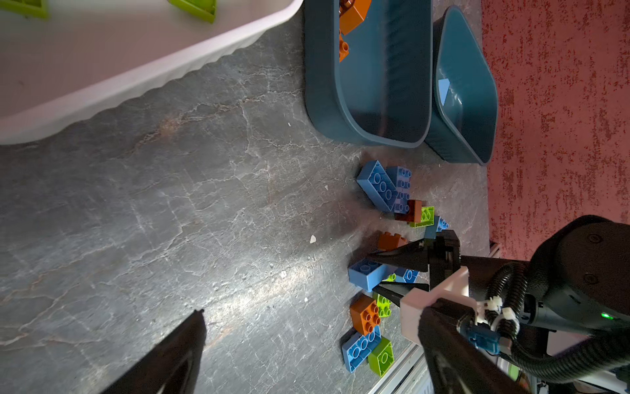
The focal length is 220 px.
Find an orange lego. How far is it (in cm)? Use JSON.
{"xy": [364, 309], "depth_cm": 28.6}
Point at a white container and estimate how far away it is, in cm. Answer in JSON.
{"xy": [84, 59], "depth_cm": 14.1}
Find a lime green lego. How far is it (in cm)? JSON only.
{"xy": [381, 356], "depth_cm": 30.4}
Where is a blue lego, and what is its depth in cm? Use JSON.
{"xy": [375, 182], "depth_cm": 28.7}
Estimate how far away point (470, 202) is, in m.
0.537
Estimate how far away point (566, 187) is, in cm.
54.8
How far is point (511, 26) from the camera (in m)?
0.568
